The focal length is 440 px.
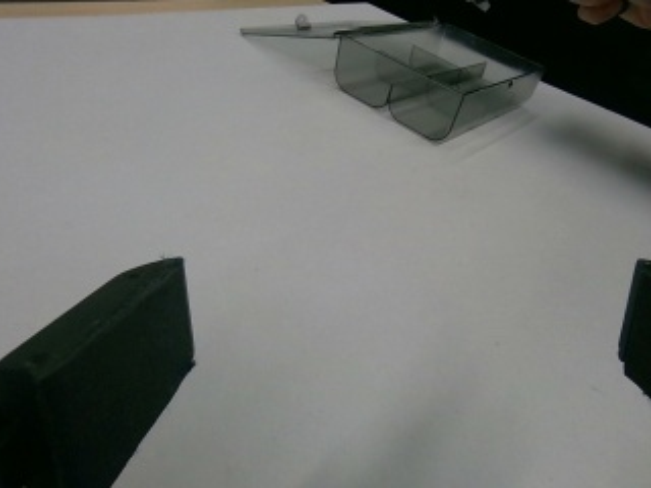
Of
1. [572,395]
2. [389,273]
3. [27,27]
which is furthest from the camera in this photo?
[27,27]

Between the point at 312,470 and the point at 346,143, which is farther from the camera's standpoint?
the point at 346,143

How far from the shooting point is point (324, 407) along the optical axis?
0.164m

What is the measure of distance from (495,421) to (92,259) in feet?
0.596

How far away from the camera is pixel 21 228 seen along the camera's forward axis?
20.5 centimetres

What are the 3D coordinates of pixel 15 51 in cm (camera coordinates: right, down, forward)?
(-21.1, -13.2, 32.2)

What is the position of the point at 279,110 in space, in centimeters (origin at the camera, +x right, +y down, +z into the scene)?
(-3.3, -9.9, 33.4)

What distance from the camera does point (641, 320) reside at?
0.253 ft

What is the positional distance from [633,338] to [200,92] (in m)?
0.320

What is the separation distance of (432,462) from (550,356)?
3.41 inches

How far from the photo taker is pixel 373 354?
18.5 cm

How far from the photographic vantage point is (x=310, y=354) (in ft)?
0.592

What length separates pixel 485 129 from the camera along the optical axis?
38.3 centimetres

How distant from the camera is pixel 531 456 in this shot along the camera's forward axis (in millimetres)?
162

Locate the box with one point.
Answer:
[434, 78]

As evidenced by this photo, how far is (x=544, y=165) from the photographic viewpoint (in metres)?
0.355

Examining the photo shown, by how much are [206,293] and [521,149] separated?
29.9 cm
